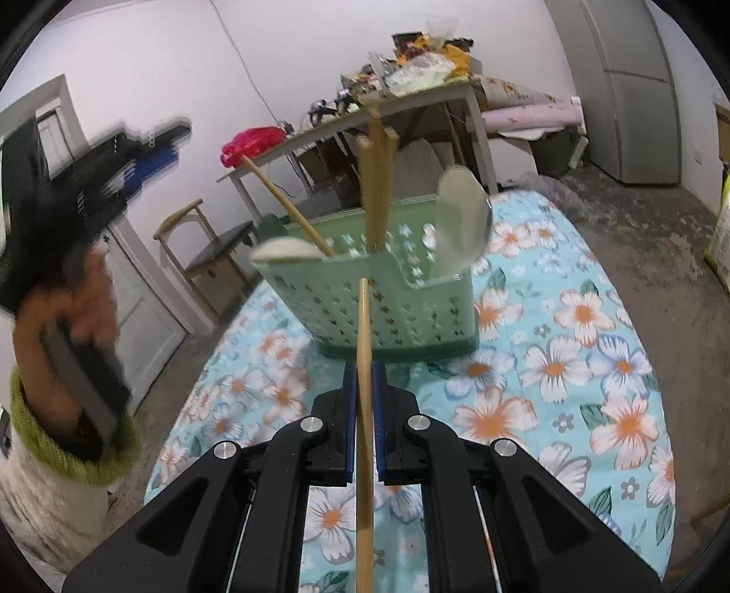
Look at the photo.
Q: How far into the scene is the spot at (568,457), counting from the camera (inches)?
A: Roughly 5.5 in from the viewpoint.
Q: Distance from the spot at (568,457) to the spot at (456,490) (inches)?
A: It comes to 6.8 in.
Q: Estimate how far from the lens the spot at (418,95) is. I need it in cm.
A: Estimated at 71.3 cm.
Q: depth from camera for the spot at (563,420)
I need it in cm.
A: The depth is 16.3 cm.
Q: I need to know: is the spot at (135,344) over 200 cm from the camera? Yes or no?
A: no
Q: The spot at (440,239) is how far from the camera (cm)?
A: Estimated at 21.6 cm.
